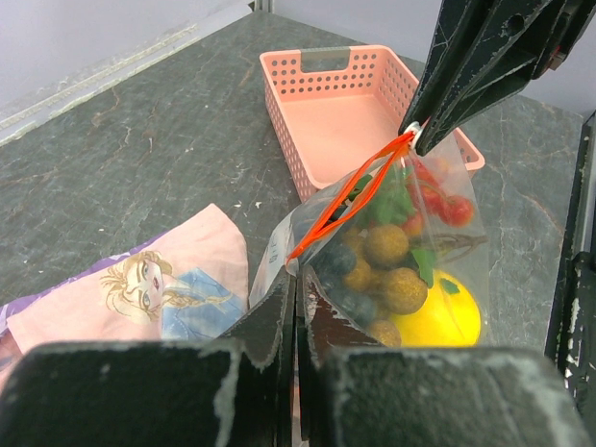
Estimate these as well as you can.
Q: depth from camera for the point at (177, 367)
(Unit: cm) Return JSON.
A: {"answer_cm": 3.3}
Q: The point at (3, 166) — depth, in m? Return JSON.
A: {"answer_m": 0.485}
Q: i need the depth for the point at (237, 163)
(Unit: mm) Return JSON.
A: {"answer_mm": 517}
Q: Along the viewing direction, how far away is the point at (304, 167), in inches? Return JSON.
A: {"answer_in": 15.8}
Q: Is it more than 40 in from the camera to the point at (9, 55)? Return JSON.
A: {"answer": false}
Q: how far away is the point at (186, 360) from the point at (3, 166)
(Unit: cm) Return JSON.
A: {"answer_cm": 59.2}
